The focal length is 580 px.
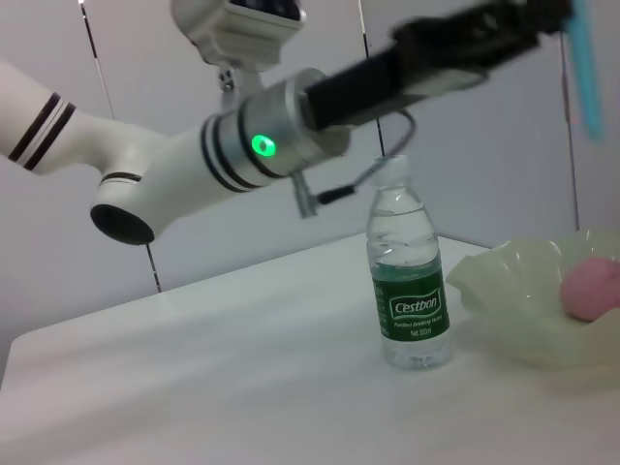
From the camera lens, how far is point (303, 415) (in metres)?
0.464

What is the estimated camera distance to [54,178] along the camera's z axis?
2.627ft

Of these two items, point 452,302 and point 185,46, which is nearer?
point 452,302

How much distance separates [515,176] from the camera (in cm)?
69.9

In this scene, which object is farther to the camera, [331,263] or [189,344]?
[331,263]

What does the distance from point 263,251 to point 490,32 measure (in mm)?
648

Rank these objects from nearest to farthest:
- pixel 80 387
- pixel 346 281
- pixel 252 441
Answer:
1. pixel 252 441
2. pixel 80 387
3. pixel 346 281

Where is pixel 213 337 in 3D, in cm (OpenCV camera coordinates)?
(-11.5, 11.7, 65.8)

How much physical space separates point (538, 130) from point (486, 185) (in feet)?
0.404

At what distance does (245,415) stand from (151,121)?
0.498 m

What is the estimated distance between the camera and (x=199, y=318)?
728mm

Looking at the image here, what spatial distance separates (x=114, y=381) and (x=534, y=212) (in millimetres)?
496

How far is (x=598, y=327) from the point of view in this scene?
0.421m

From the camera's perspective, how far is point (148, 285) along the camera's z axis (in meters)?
0.869

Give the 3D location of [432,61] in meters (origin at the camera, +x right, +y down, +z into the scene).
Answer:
(0.066, -0.098, 0.334)

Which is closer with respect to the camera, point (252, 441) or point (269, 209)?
point (252, 441)

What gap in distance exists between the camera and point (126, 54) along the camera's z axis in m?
0.805

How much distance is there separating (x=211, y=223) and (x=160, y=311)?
169 millimetres

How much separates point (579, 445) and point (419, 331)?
0.480 ft

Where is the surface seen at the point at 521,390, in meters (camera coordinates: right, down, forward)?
(0.153, 0.118, 0.442)

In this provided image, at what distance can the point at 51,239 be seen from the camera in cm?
81.1

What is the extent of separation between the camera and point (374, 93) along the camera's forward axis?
14.33 inches

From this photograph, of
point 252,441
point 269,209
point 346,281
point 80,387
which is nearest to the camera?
point 252,441
